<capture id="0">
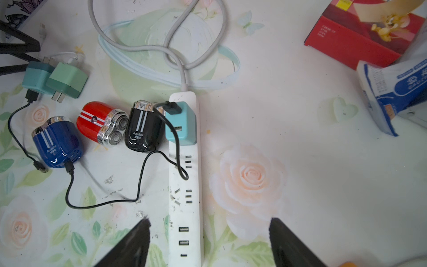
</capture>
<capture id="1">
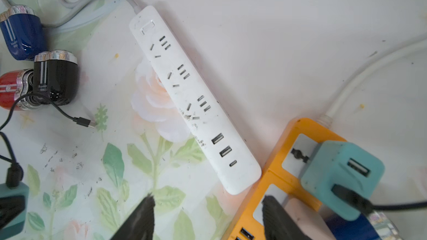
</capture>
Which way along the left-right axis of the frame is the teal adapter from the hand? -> Right
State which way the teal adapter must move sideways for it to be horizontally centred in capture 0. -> Right
